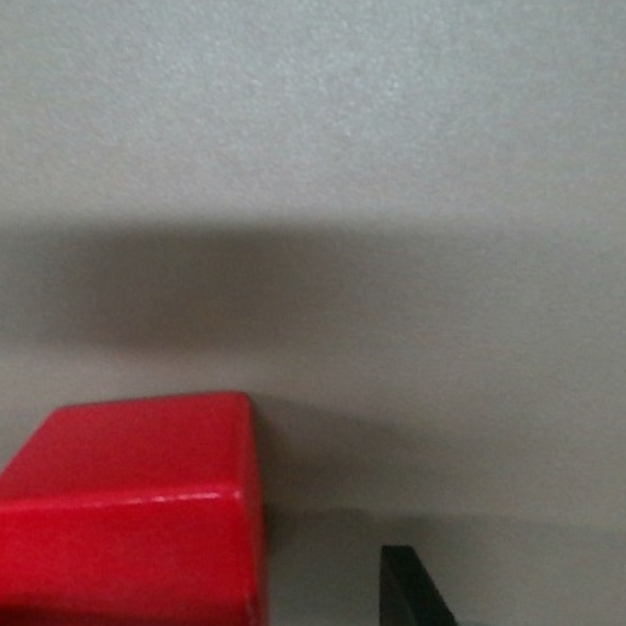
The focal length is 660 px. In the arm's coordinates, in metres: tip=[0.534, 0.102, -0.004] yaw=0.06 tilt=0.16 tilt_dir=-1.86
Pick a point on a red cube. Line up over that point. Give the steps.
Red cube: at (125, 575)
Going straight down, the gripper lands at: (187, 562)
Error right in the image ≈ -0.005 m
Error up in the image ≈ 0.026 m
Image right, in the arm's axes = (cos(yaw), sin(yaw)) = (cos(0.06), sin(0.06)) = (0.998, 0.060)
Image up, in the arm's axes = (-sin(yaw), cos(yaw)) = (-0.060, 0.998)
Move = error right · image right + error up · image up = -0.005 · (0.998, 0.060) + 0.026 · (-0.060, 0.998) = (-0.007, 0.026) m
Target = tip + move = (0.534, 0.102) + (-0.007, 0.026) = (0.527, 0.128) m
Length of the move = √((-0.007)² + 0.026²) = 0.027 m
Lined up already (within 0.02 m)? 0.027 ≥ 0.02, so no
